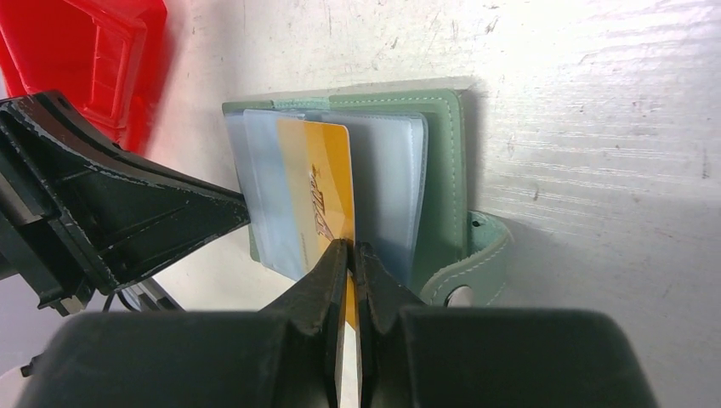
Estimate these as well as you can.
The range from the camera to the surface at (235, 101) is 225 millimeters.
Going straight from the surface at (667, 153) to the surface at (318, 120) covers 118 millimeters.
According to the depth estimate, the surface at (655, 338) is 99 millimeters from the camera.
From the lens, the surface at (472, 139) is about 123 millimeters away.
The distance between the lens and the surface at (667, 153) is 88 millimeters.
